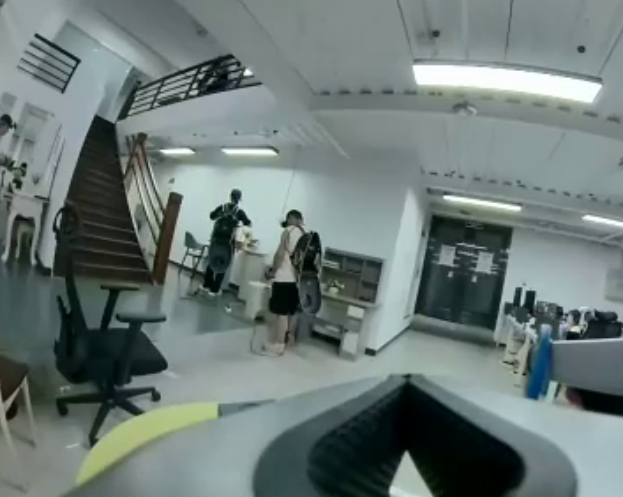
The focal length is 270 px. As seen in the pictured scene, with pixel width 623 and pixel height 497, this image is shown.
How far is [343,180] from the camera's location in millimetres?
3636

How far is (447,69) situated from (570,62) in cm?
91.3

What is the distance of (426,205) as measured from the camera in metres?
4.162

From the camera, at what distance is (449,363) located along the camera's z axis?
297.6cm

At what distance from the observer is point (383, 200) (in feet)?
10.886

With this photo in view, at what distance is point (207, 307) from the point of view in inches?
119.71

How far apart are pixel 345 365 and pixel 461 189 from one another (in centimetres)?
293.1

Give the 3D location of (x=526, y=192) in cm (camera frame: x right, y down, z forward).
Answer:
(299.5, -83.6, 290.6)

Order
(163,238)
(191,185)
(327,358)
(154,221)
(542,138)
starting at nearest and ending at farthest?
1. (542,138)
2. (327,358)
3. (163,238)
4. (154,221)
5. (191,185)

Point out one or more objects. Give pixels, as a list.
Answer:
- office chair [101,346]
- table [147,432]

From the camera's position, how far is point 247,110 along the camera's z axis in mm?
3139

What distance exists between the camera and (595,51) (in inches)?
30.19

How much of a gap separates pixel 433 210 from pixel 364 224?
1762 millimetres

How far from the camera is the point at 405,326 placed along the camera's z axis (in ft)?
14.148

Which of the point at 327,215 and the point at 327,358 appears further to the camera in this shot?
the point at 327,215

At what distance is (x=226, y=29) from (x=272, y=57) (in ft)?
1.630

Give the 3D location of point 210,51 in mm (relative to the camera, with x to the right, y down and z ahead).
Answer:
(-2145, -3660, 4584)

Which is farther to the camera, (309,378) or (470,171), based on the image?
(470,171)
